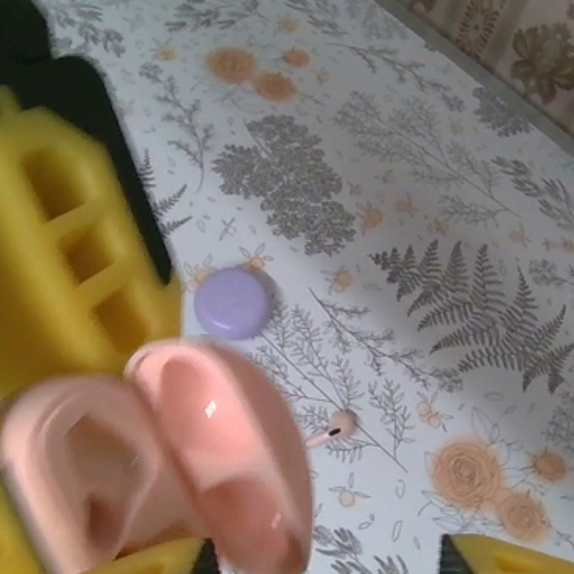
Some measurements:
To push the lilac disc toward the gripper, which side of it should your hand go on, left or right, as seen from the camera? Answer: left
Tap the lilac disc on its right side, camera view. Does the lilac disc end up closer or farther, relative to the earbud at (340, 428)? Answer: farther
If this photo were cut into a left photo and a right photo, which one, right or left, would the pink charging case at (184, 446) mostly fit into? Answer: left
Suppose the image is mirrored across its horizontal midline. Is the pink charging case at (184, 446) then left or right of centre? Answer: left
